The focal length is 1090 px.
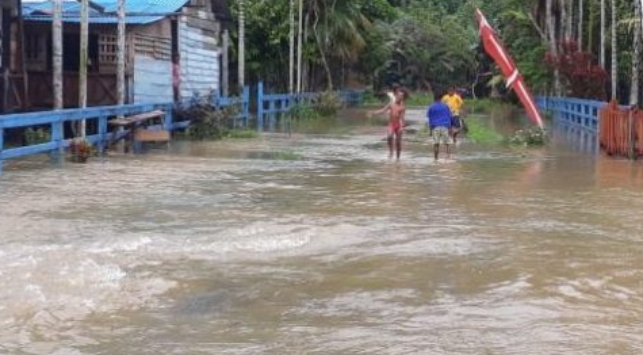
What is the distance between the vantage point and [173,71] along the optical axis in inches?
1181

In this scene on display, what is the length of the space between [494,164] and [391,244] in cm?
1024

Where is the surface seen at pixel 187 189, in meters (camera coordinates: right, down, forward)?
(-1.79, 0.16, 15.07)

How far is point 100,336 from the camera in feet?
21.6

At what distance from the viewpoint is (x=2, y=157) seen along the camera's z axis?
17.1 m

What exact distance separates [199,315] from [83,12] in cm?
1654

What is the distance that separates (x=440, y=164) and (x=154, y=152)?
6.02 metres

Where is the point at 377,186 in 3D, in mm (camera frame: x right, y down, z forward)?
(795, 126, 15555)

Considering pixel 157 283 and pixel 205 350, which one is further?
pixel 157 283

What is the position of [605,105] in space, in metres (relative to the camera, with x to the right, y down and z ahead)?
(6.73, -1.72, 25.27)

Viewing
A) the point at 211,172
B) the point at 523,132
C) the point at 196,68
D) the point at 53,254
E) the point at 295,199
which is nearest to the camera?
the point at 53,254

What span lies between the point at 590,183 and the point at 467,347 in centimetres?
1063

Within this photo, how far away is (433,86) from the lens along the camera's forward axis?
6341cm

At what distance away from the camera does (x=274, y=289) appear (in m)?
7.96

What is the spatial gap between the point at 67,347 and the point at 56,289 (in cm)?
165

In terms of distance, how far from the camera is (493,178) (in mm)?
17044

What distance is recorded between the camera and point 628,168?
1922 centimetres

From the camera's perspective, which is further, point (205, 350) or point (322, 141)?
point (322, 141)

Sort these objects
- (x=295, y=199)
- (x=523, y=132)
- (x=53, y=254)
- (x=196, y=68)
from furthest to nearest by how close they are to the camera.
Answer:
1. (x=196, y=68)
2. (x=523, y=132)
3. (x=295, y=199)
4. (x=53, y=254)

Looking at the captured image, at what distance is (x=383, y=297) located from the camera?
767cm

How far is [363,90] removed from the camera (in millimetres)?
60732

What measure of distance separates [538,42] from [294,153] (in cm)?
3235

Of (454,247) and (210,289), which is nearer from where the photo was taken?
(210,289)
